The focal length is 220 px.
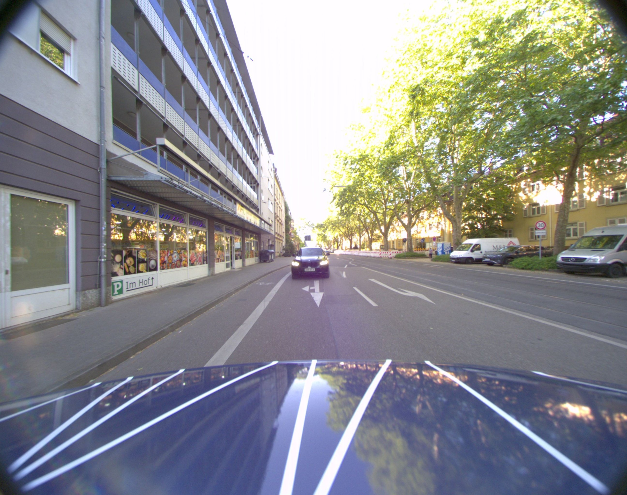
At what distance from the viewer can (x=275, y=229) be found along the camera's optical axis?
3655cm

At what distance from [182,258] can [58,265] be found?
181 inches

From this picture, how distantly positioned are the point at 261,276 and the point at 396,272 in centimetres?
841

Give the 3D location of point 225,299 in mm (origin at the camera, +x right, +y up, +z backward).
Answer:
(-2943, -1634, -7288)

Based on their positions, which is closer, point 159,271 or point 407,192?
point 159,271

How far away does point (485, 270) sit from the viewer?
15.7m

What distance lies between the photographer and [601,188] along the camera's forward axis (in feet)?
68.2

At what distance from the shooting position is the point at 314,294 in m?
8.08

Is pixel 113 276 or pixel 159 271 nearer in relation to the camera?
pixel 113 276

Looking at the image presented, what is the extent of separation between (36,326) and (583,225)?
37.1 meters

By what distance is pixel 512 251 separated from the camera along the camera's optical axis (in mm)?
18190

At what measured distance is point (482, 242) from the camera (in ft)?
65.1

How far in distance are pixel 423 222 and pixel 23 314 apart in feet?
188

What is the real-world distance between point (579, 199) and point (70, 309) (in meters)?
37.2

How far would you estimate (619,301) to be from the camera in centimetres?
626

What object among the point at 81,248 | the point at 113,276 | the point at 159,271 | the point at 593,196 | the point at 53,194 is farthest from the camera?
the point at 593,196

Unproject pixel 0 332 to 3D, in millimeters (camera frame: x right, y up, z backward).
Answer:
(-5234, -1372, -3667)

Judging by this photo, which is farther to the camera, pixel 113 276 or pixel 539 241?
pixel 539 241

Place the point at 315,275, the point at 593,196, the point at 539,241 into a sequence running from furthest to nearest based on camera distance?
the point at 539,241
the point at 593,196
the point at 315,275

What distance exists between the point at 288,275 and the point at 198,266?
537cm

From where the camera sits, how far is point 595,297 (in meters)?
6.74

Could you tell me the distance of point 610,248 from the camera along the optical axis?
35.0 feet

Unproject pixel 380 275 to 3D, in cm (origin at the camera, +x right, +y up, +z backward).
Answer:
(382, -152, -1285)
